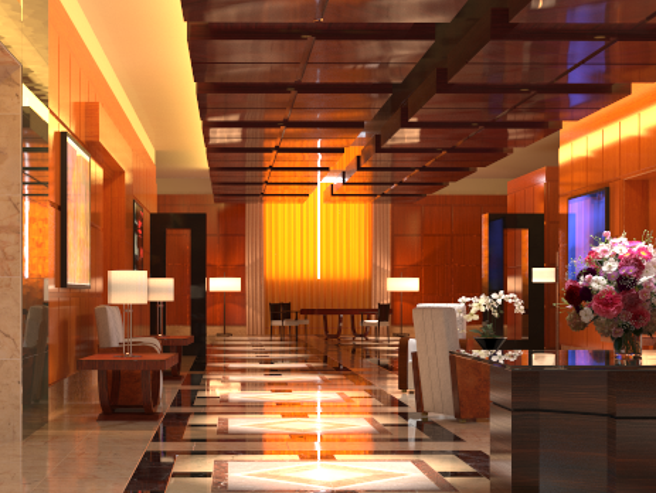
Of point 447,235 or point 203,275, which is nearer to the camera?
point 203,275

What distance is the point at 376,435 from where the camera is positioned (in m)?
9.49

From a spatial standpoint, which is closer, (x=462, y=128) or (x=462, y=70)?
(x=462, y=70)

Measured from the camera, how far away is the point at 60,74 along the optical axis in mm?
11522

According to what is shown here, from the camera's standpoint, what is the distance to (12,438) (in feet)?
29.4

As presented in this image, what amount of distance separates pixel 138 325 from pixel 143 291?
10891mm

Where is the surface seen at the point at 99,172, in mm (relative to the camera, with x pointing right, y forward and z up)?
(-2750, 15029, 896)

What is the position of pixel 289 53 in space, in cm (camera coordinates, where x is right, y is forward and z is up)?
(-36, 1159, 177)

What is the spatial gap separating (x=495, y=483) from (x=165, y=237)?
51.3 feet

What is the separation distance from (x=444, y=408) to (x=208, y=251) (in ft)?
75.9

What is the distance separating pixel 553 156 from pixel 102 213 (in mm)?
15592

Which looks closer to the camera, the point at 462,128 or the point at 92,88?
the point at 92,88

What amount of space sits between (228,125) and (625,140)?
5360 millimetres

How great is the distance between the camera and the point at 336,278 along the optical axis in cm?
3349

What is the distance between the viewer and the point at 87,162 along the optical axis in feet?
43.3

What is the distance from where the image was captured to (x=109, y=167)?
1628cm

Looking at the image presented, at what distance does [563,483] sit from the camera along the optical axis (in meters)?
6.20

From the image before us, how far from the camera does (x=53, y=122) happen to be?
36.2ft

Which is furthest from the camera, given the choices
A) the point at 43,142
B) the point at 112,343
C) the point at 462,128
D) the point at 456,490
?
the point at 462,128

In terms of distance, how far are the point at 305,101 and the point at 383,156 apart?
5.93m

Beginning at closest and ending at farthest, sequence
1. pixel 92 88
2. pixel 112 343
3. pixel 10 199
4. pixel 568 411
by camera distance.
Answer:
pixel 568 411, pixel 10 199, pixel 112 343, pixel 92 88

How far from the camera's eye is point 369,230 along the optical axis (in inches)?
1324

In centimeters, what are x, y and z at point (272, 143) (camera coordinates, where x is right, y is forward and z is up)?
(-82, 1847, 150)
